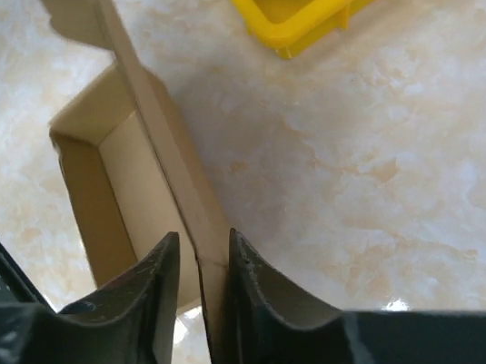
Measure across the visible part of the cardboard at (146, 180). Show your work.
Real span ≈ 10.6 cm
Opposite edges: (72, 206), (200, 163)
Apparent span = sqrt((200 - 72)^2 + (206 - 163)^2) = 135 px
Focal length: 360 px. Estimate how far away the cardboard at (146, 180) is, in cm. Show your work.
Distance from the camera = focal length * real span / apparent span = 360 * 10.6 / 135 = 28.3 cm
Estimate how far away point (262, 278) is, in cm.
9.5
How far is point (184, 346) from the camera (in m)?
0.287
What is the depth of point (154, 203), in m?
0.304
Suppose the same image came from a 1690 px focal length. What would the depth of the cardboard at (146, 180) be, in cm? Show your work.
Distance from the camera = focal length * real span / apparent span = 1690 * 10.6 / 135 = 132.7 cm
